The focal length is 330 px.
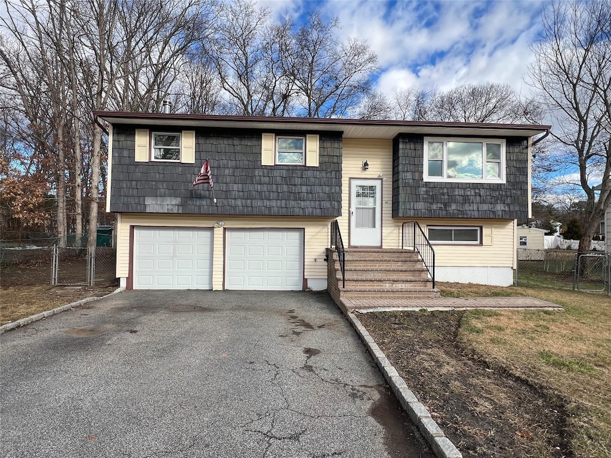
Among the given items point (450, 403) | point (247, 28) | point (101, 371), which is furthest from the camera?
point (247, 28)

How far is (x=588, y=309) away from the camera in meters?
7.34

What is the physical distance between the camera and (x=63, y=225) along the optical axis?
17203 millimetres

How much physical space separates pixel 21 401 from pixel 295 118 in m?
7.94

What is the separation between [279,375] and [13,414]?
253 cm

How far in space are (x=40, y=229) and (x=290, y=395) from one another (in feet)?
82.4

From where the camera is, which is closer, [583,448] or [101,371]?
[583,448]

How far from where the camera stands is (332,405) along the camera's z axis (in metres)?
3.25

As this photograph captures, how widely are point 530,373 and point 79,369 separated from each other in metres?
5.35

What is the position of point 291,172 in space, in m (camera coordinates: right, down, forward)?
(-0.41, -1.64, 9.59)

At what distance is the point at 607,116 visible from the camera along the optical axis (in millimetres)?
14430

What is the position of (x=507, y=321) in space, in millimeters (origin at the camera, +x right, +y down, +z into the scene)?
(3698, 1699, 6043)

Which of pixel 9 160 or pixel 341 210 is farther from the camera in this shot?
pixel 9 160

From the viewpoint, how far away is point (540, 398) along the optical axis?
325cm

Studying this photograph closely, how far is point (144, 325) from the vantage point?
5996 mm

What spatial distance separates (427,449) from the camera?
8.44 ft

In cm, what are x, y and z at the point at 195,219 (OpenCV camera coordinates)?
(-329, -28, 988)

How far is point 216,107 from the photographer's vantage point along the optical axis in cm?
2475

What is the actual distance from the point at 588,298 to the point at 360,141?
761 cm

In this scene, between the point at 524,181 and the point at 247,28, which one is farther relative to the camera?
the point at 247,28

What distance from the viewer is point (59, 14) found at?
50.1 ft

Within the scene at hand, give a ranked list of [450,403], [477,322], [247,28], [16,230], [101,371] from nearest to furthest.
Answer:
[450,403] < [101,371] < [477,322] < [16,230] < [247,28]

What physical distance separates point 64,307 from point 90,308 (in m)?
0.47
